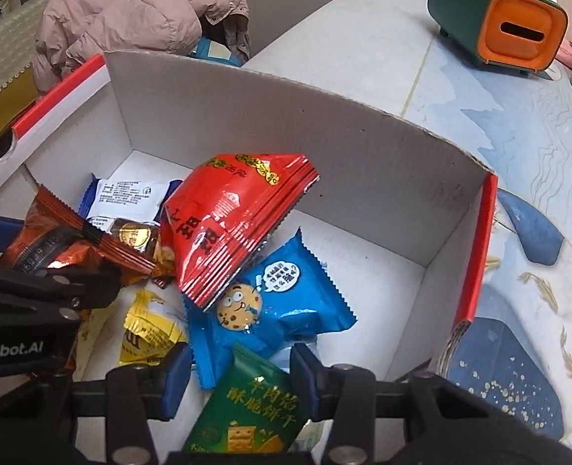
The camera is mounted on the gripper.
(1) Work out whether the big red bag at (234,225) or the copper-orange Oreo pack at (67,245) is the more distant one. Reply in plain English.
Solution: Of the big red bag at (234,225) and the copper-orange Oreo pack at (67,245), the one farther from the camera is the big red bag.
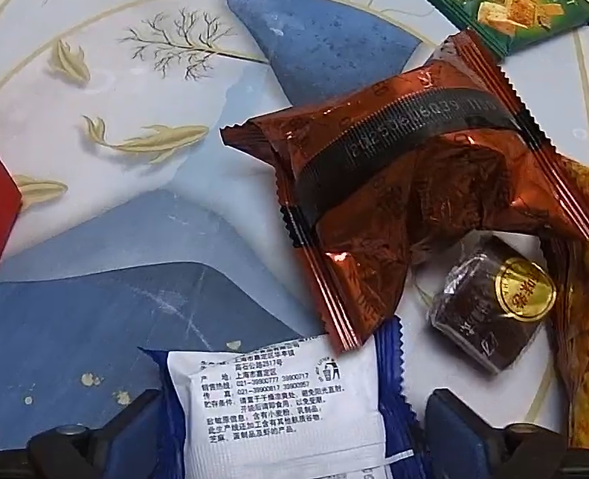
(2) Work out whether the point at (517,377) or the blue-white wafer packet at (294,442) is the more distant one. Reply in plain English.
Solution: Of the point at (517,377) and the blue-white wafer packet at (294,442), the one farther from the camera is the point at (517,377).
